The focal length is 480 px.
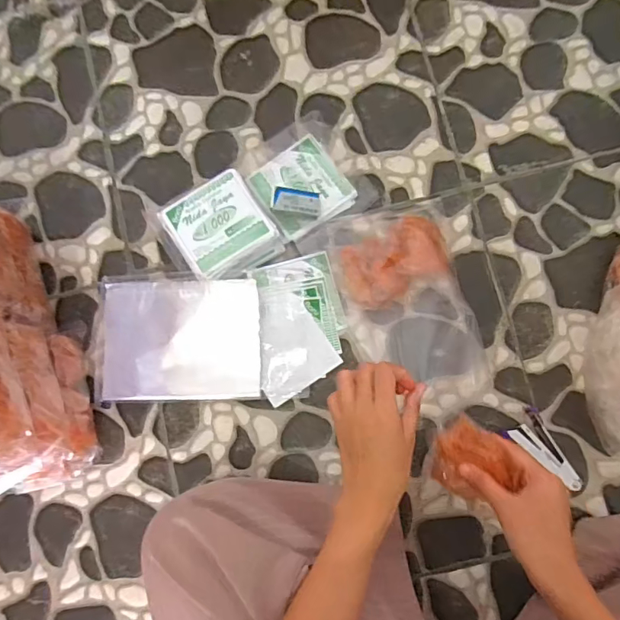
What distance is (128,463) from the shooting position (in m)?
0.52

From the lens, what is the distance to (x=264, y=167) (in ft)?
1.95

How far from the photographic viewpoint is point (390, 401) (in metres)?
0.39

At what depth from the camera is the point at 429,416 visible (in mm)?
497

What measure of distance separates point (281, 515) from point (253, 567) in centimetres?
5.3

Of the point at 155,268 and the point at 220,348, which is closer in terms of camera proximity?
the point at 220,348

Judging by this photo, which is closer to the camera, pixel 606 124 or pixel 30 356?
pixel 30 356

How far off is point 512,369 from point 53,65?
25.92 inches

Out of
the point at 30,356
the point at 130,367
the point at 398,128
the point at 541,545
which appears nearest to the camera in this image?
the point at 541,545

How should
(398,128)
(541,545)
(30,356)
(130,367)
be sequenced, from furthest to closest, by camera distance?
1. (398,128)
2. (130,367)
3. (30,356)
4. (541,545)

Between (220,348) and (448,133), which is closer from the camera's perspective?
(220,348)

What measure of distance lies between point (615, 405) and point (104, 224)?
0.59 metres

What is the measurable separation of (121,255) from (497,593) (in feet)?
1.83

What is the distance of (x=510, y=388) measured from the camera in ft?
1.64

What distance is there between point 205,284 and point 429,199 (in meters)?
0.27

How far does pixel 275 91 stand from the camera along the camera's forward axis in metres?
0.63

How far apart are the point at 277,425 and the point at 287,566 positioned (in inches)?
7.08

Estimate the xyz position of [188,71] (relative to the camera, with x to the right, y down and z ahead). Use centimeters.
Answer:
(-14.2, -27.7, 65.0)

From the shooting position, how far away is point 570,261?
530 mm

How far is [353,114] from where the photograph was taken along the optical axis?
60.7cm

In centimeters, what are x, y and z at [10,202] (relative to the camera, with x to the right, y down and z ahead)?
(-35.0, -11.8, 62.1)

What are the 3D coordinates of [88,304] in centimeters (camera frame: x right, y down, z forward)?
(-25.5, 0.0, 58.4)

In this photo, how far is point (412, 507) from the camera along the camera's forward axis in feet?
1.56
